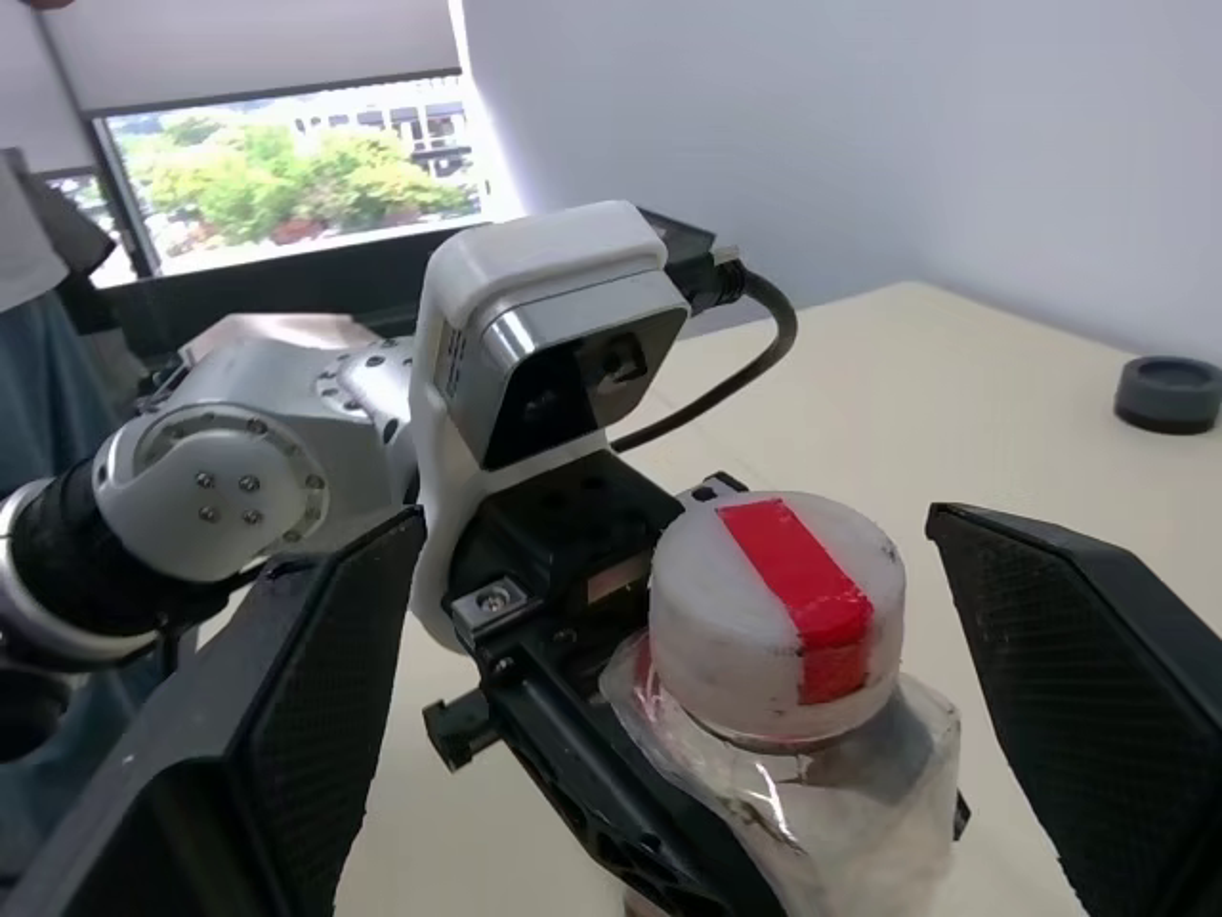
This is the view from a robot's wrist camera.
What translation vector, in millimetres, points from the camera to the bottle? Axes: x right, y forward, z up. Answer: 21, 94, -29
